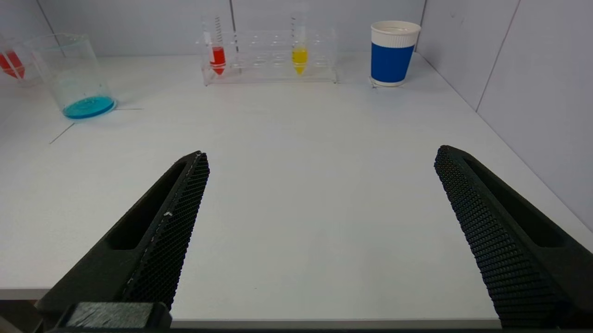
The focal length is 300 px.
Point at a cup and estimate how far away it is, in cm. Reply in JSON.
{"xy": [394, 33], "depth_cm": 45.4}
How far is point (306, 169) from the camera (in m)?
0.334
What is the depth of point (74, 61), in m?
0.399
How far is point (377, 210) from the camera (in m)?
0.282
